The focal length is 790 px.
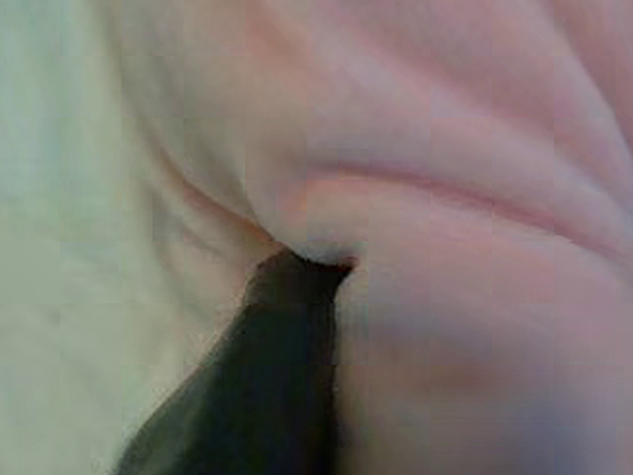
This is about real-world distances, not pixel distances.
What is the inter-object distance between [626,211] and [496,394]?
25 millimetres

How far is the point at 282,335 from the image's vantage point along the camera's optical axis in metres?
0.073

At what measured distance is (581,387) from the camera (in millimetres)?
67

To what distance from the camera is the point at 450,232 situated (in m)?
0.072

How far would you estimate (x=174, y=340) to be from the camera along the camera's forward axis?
16.2 centimetres

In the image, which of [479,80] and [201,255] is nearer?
[479,80]

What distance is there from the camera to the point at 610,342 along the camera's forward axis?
6.9 centimetres

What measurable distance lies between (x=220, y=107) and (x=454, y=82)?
0.026 meters

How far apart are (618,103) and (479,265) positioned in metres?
0.028

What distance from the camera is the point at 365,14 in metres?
0.077

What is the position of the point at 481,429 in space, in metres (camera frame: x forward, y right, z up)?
(0.069, 0.014, -0.017)

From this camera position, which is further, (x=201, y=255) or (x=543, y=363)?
(x=201, y=255)

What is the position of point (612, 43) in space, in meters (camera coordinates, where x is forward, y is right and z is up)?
(0.082, 0.032, 0.021)

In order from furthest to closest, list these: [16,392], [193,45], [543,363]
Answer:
[16,392] → [193,45] → [543,363]

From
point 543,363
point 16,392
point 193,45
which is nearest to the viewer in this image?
point 543,363

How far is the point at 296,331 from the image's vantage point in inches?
2.90

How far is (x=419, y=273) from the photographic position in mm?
71

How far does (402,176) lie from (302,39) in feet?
0.056

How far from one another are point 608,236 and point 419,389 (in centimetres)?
2.4

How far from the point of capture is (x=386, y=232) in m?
0.074

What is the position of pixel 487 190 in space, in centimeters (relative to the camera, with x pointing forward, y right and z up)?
(7.4, 1.6, 0.4)

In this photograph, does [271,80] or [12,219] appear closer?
[271,80]
